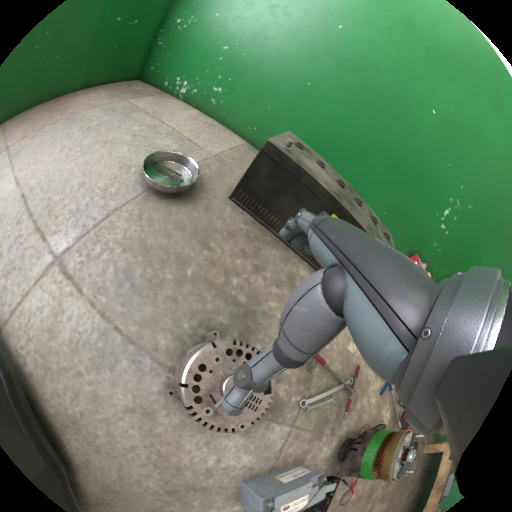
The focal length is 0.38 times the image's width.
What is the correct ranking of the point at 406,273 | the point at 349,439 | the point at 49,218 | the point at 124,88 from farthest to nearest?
the point at 124,88
the point at 349,439
the point at 49,218
the point at 406,273

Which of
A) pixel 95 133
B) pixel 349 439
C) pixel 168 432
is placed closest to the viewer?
pixel 168 432

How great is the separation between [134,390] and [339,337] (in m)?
0.519

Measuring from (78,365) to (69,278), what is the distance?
0.489 feet

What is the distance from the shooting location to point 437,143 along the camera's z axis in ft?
1.334

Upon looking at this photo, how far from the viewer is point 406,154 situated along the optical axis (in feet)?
1.675

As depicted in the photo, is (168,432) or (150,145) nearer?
(168,432)

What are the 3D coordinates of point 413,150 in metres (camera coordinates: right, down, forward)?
(0.609, -0.408, 0.484)

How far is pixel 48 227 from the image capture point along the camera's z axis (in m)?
0.220

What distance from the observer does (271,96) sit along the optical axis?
0.586 m

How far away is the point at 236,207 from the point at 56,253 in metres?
0.455

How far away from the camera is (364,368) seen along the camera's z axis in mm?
484

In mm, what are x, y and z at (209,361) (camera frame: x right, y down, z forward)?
(-65, 147, 235)

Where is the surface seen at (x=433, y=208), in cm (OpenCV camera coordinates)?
(78.1, -20.9, 57.0)

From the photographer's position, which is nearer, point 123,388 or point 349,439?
point 123,388

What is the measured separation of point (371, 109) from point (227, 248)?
28.22 inches

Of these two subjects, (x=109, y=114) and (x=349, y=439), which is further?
(x=109, y=114)

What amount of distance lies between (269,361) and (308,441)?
1.360 ft

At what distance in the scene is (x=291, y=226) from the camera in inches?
8.37

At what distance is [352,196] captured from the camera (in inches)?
19.35

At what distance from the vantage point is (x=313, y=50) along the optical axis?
0.390 meters

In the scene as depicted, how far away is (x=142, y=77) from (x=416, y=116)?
4.567ft

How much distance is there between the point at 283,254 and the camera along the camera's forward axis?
1.723 ft
